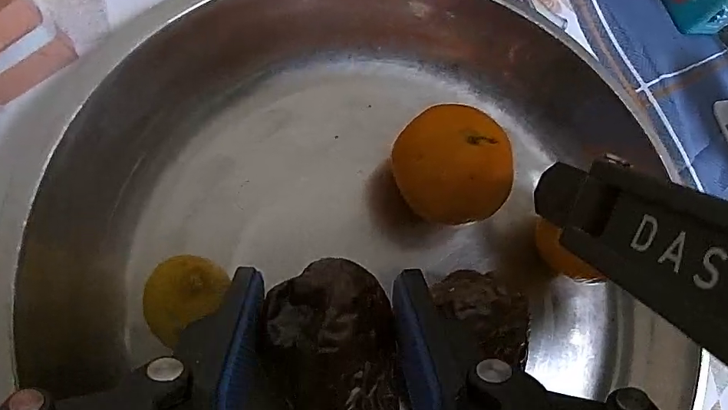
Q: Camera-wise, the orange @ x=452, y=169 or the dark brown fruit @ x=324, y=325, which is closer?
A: dark brown fruit
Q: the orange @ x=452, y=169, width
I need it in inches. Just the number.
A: 1.5
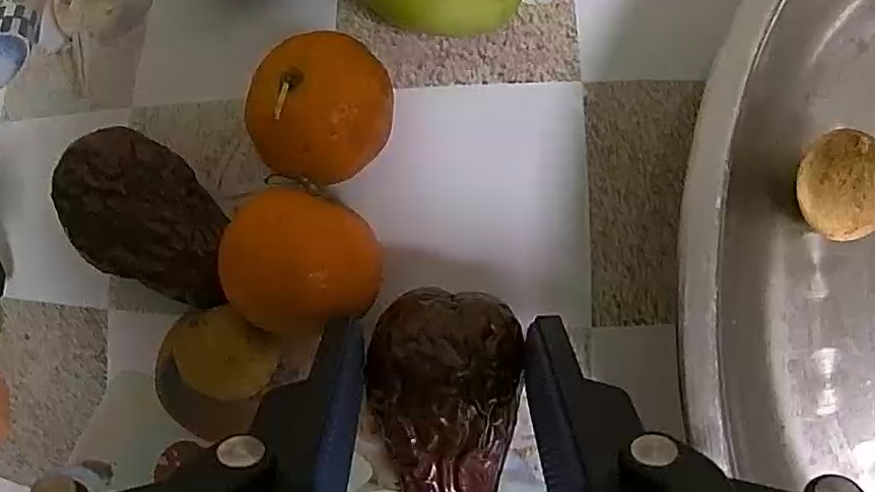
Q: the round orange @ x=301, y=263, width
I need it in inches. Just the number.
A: 1.4
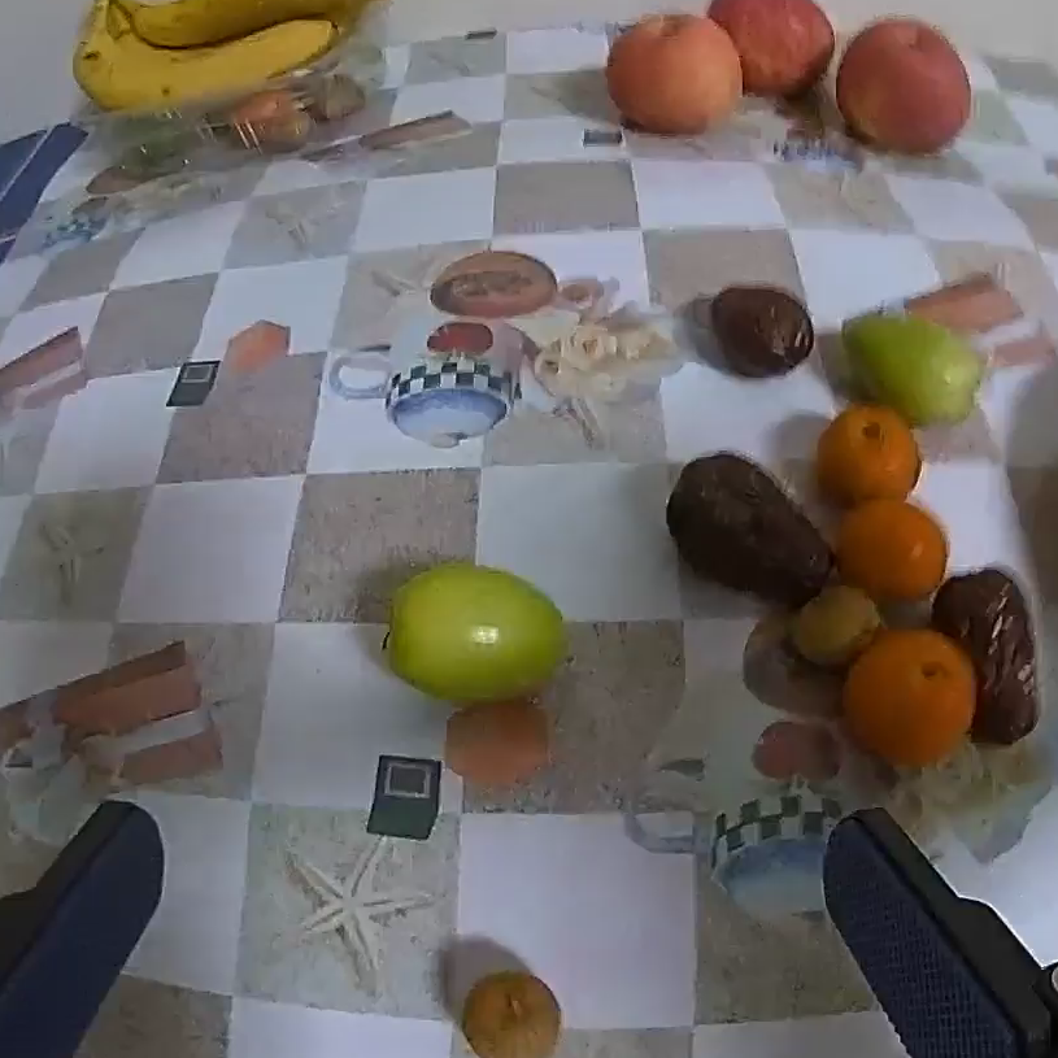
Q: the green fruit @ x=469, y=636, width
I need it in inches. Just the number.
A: 1.8
